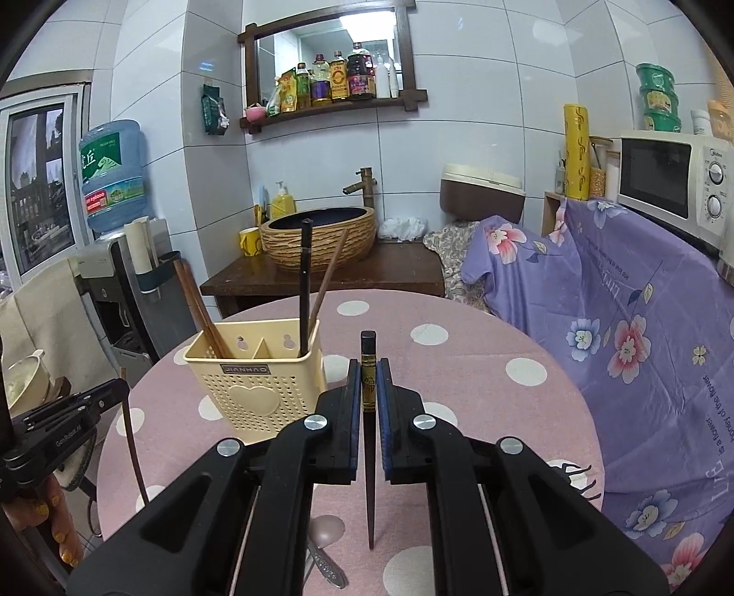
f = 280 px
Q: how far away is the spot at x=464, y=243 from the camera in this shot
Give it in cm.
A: 84.2cm
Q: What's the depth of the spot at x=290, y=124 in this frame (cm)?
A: 99.3cm
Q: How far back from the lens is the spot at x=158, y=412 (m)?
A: 0.350m
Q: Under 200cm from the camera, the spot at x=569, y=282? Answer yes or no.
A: Yes
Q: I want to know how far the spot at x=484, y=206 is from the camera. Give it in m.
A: 0.818m
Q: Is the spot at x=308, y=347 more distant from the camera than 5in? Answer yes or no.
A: Yes
